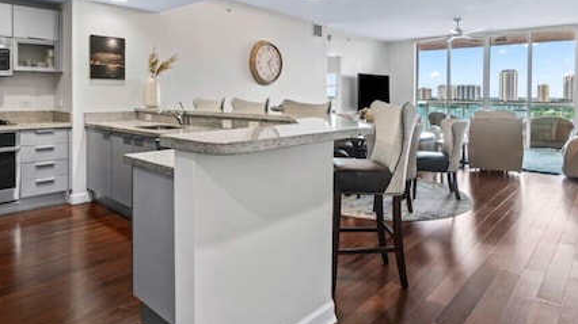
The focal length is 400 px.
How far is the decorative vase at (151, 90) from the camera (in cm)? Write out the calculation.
Edges: (151, 77), (152, 108)
Real span ≈ 36.8 cm
Apparent span = sqrt((152 - 151)^2 + (108 - 77)^2) = 31 px
Distance from the camera = focal length * real span / apparent span = 400 * 36.8 / 31 = 474.8 cm
